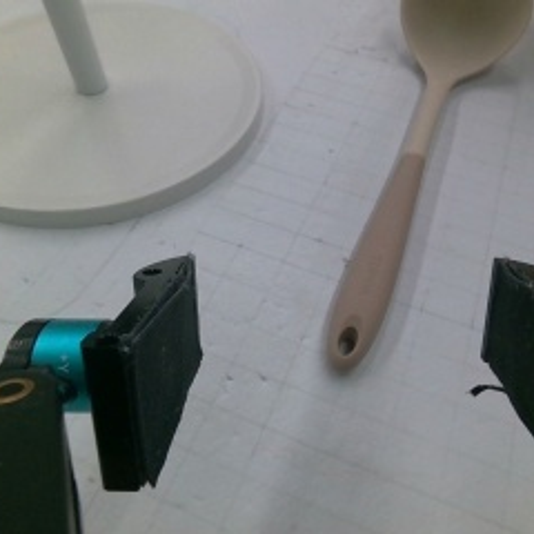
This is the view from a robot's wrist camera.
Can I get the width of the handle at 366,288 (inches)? about 0.9 inches
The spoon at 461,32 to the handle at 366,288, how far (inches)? about 8.9 inches
